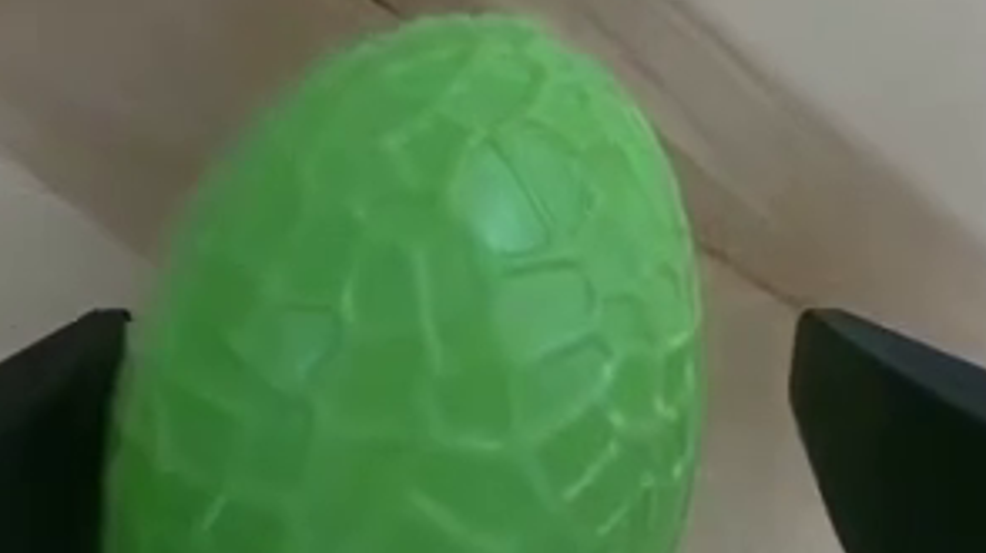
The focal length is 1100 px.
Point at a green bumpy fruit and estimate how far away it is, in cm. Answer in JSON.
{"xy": [404, 464], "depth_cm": 7.8}
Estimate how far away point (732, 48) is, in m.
0.12
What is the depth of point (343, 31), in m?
0.12
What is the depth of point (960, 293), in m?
0.12
